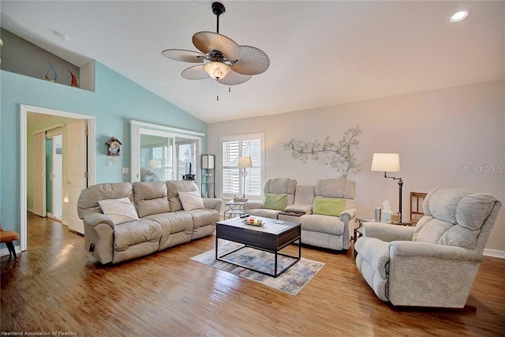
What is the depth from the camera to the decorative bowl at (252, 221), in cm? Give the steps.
Edges: (244, 219), (263, 223)
Real span across the line of sight ≈ 25.5 cm
Span in the image = √((263 − 244)² + (223 − 219)²) = 19 px
Focal length ≈ 230 px
Depth = focal length × real span / span in the image = 230 × 25.5 / 19 = 308.7 cm
